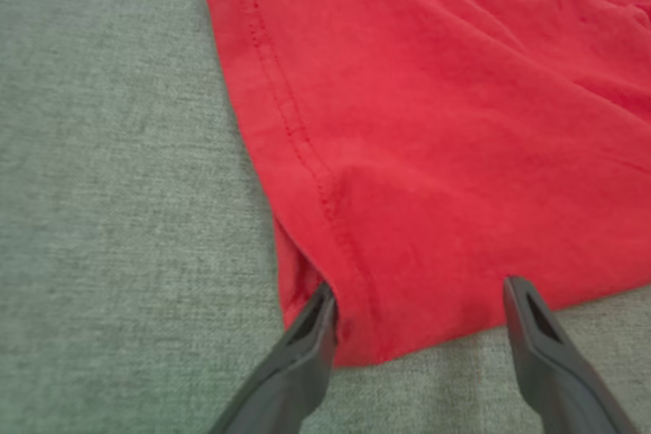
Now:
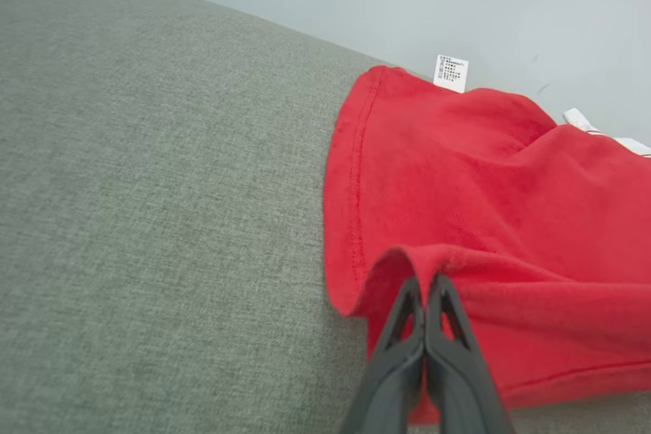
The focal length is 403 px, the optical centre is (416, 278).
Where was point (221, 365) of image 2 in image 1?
[61, 254]
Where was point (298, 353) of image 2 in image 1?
[172, 232]
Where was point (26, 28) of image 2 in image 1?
out of view
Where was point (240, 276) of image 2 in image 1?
[86, 142]
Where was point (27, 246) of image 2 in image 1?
out of view
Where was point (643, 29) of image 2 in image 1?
out of view
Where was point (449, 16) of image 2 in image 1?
out of view
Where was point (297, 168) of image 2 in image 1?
[174, 11]
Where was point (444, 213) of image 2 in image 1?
[377, 52]
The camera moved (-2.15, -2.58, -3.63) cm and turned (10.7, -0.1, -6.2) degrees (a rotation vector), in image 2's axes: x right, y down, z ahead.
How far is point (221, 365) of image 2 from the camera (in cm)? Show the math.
Same point in image 1: (61, 254)
Lens distortion: too large to triangulate
Depth by eye ≈ 13.0 cm
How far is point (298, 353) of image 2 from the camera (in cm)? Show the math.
Same point in image 1: (172, 232)
Lens distortion: small
Without the rotation = (172, 232) rotated by (-10.7, 0.1, 6.2) degrees = (178, 282)
Disparity in x = 178 - 298 = -120 px
Pixels from centre = 178 - 416 = -238 px
Depth = (focal length · move right - pixels from centre · move ahead) / disparity = (403 · (-2.15) - (-238) · (-3.63)) / (-120) = (-866.45 - 863.94) / (-120) = -1730.39 / (-120) = 14.4 cm
